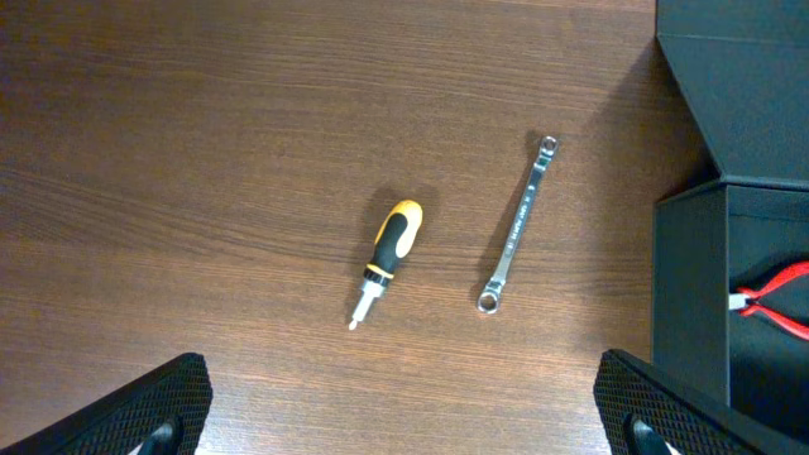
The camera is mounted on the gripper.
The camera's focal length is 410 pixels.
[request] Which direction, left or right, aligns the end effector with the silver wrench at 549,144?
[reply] right
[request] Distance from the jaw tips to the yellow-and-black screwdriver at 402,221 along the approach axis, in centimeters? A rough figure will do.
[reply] 24 centimeters
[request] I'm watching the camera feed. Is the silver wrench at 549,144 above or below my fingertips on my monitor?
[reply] above
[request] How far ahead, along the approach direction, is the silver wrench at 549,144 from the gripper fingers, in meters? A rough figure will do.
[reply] 0.30 meters
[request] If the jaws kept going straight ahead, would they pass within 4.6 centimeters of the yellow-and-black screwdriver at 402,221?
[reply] no
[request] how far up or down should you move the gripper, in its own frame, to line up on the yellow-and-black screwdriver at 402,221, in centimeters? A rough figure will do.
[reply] down by 7 centimeters
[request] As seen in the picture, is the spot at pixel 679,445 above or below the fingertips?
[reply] below
